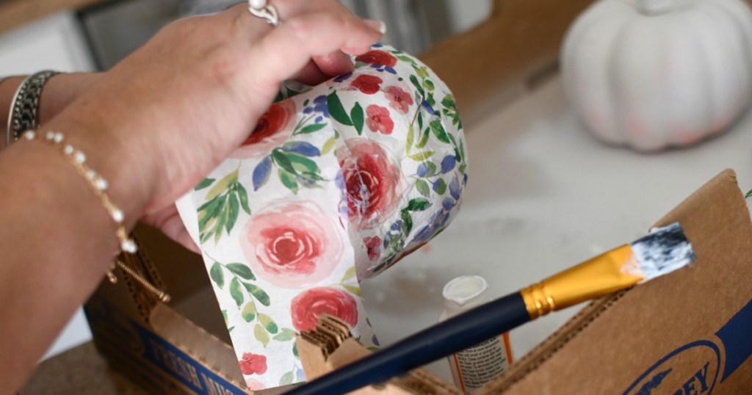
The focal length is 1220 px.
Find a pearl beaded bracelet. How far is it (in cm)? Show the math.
Position in the image: (108, 204)
Opposite edges: (54, 131), (164, 302)
Apparent size = √((164 − 54)² + (302 − 131)²) = 203 px
Physical size ≈ 9.0 cm
Distance from the camera = focal length × physical size / apparent size = 1220 × 9.0 / 203 = 54.1 cm
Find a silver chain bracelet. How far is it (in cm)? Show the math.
Position in the image: (26, 105)
Opposite edges: (6, 146), (44, 70)
Apparent size = √((44 − 6)² + (146 − 70)²) = 85 px
Physical size ≈ 4.7 cm
Distance from the camera = focal length × physical size / apparent size = 1220 × 4.7 / 85 = 67.5 cm
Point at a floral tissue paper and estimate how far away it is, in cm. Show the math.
Position in the image: (324, 205)
Opposite edges: (231, 337), (427, 69)
Apparent size = √((427 − 231)² + (337 − 69)²) = 332 px
Physical size ≈ 16.2 cm
Distance from the camera = focal length × physical size / apparent size = 1220 × 16.2 / 332 = 59.5 cm
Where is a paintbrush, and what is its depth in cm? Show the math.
Position in the image: (515, 310)
Opposite edges: (289, 394), (687, 241)
Apparent size = √((687 − 289)² + (394 − 241)²) = 426 px
Physical size ≈ 17.7 cm
Distance from the camera = focal length × physical size / apparent size = 1220 × 17.7 / 426 = 50.7 cm
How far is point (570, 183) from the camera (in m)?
0.830
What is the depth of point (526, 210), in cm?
80.5
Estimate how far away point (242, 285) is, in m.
0.592
